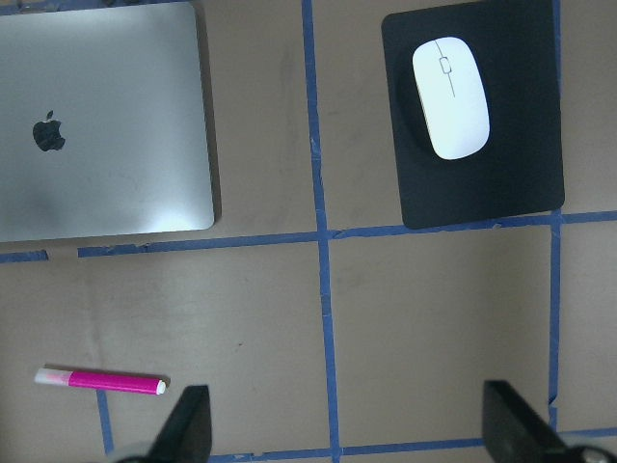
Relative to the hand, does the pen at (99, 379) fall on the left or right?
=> Left
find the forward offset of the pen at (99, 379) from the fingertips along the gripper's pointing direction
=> 298 mm
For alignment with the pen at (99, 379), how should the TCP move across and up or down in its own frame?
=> 234 mm left, 125 mm down
